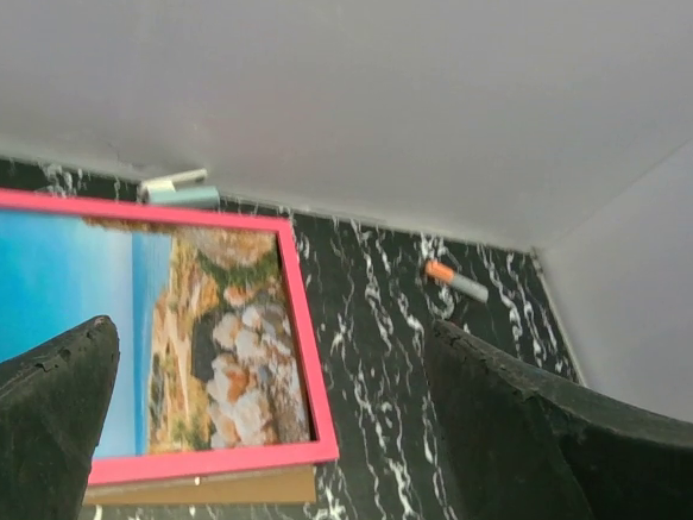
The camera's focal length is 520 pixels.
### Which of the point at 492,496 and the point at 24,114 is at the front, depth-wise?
the point at 492,496

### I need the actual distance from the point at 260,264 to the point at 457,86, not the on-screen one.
34.8 centimeters

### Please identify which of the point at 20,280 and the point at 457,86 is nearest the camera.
the point at 20,280

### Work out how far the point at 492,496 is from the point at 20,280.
57.0 centimeters

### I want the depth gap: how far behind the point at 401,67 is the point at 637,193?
28.5 centimeters

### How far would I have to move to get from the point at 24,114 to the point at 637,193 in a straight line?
94.8 centimeters

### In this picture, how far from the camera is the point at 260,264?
69.8 centimeters

